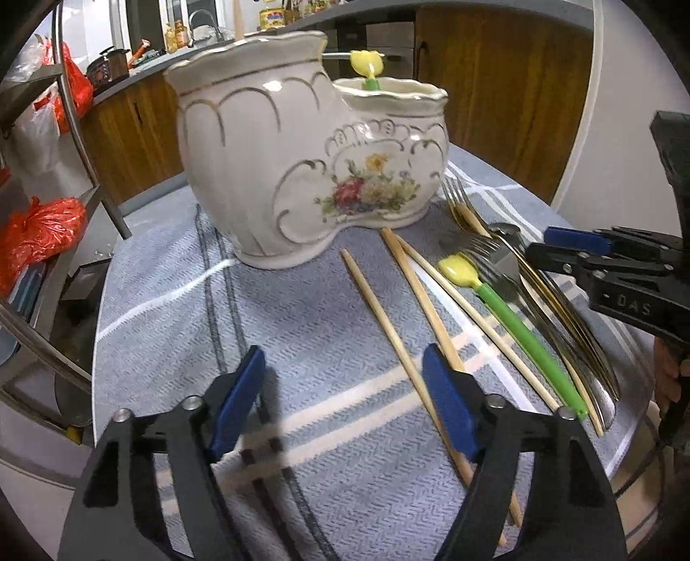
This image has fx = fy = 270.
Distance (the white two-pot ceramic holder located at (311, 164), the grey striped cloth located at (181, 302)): 12 centimetres
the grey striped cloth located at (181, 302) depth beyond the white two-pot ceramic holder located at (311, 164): 4 centimetres
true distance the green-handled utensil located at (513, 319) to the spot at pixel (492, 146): 43 centimetres
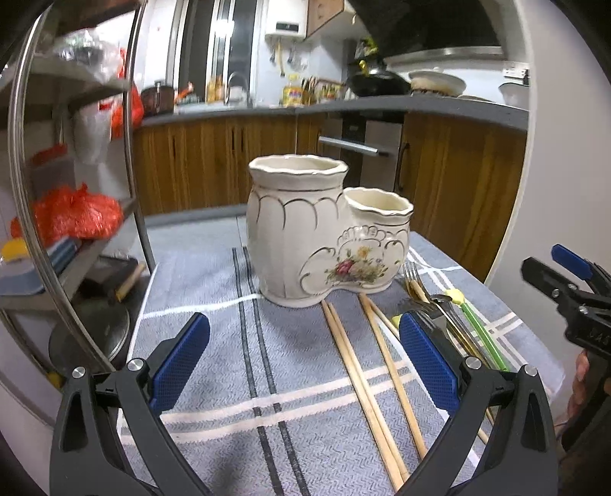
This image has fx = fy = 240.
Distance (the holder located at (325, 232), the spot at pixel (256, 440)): 16 centimetres
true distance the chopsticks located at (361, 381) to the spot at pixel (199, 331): 13 centimetres
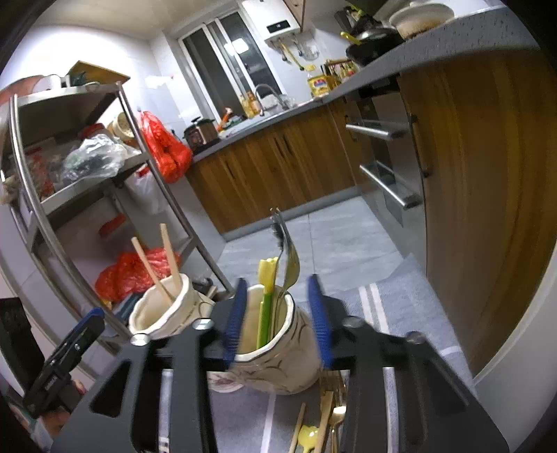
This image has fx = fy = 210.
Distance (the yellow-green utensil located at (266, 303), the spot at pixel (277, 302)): 1 centimetre
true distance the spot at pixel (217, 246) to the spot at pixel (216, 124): 120 centimetres
